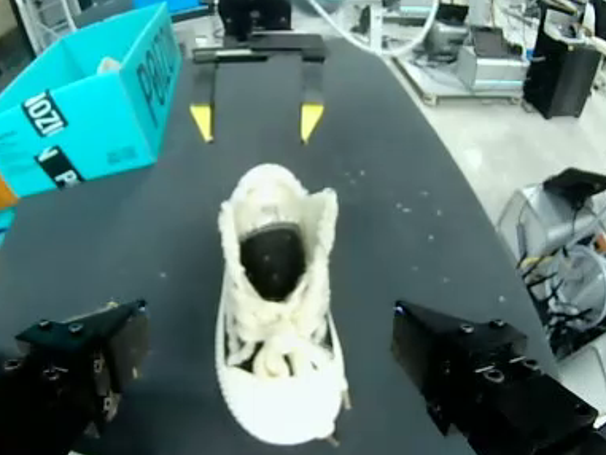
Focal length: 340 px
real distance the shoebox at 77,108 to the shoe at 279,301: 0.358 m
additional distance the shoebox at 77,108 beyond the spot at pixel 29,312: 0.047 m
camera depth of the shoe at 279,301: 0.238 m
